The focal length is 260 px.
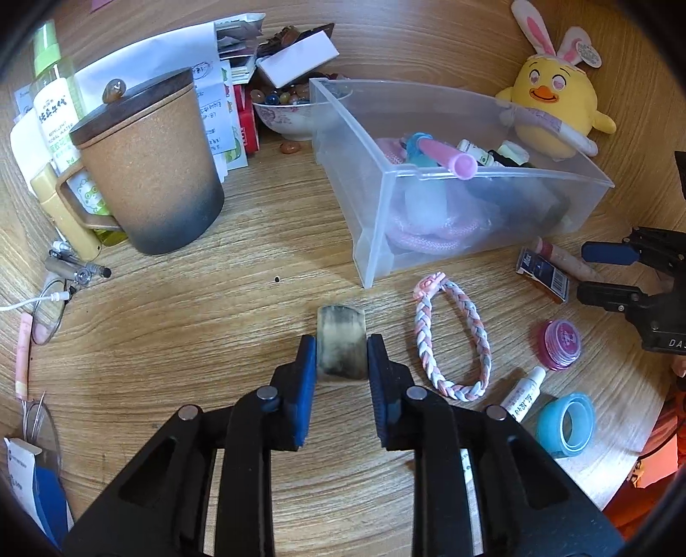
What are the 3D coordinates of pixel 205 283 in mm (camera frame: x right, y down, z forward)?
(-86, 4, 149)

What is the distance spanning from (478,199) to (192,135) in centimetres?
16.6

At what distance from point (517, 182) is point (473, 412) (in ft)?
0.37

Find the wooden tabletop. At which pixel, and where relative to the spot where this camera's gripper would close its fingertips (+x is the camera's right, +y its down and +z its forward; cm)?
(257, 240), offset (-5.8, -6.0, 4.0)

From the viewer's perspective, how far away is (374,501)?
85 millimetres

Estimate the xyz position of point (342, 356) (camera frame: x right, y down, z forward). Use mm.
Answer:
(0, 36, 116)

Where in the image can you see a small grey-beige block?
[341,347]

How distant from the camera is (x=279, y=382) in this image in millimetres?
85

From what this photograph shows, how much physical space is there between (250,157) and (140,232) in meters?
0.14

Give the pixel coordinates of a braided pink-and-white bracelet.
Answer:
(450, 339)

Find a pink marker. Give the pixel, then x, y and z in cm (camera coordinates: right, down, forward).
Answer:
(446, 157), at (3.5, -4.1, 7.8)

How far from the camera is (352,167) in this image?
0.420ft

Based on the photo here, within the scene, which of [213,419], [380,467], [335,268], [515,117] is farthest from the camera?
[515,117]

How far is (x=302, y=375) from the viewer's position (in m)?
0.09

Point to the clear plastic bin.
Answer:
(429, 174)

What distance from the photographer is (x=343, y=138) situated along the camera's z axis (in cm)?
13.1

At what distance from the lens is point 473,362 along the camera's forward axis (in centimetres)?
12.5

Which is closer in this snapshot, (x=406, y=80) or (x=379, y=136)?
(x=379, y=136)

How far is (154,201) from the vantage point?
0.409 feet

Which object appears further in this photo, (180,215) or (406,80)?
(406,80)

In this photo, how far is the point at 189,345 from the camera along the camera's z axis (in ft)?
0.41

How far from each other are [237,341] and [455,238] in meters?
0.14
